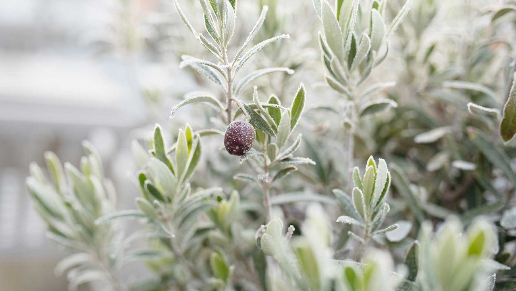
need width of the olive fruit around 0.015 metres
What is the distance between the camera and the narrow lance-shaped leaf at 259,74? around 0.351 metres
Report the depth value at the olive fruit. around 0.318 metres
